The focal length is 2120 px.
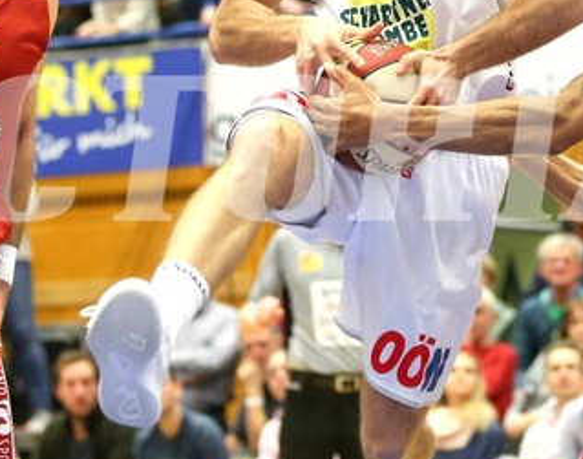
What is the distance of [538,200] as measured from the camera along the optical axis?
28.5ft

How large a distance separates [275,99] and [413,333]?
102 cm

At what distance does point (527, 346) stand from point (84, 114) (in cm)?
483

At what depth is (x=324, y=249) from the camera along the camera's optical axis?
1062cm

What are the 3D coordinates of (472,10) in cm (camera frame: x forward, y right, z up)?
(678, 58, 70)

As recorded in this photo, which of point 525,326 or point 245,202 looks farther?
point 525,326

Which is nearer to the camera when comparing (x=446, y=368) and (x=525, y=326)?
(x=446, y=368)

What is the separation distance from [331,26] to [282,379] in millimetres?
5539

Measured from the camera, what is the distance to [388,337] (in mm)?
6978

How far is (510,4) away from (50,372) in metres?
8.53

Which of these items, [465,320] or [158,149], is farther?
[158,149]

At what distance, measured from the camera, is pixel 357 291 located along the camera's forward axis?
23.0 ft

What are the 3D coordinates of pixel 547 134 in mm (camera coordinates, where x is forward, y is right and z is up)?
(6467, 781, 290)

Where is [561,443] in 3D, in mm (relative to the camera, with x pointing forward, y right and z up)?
(10624, 1349, -1066)

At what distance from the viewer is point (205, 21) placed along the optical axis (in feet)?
51.4

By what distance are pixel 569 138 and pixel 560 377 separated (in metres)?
4.54

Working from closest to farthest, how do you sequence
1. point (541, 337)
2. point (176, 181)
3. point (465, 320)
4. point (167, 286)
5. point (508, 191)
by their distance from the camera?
1. point (167, 286)
2. point (465, 320)
3. point (508, 191)
4. point (541, 337)
5. point (176, 181)

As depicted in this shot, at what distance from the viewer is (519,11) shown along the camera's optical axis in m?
6.58

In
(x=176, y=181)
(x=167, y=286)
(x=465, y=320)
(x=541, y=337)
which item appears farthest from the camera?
(x=176, y=181)

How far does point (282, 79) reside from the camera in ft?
46.4

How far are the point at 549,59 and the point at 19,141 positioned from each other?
6916mm

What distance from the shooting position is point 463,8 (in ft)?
22.2

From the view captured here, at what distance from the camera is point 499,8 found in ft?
22.5
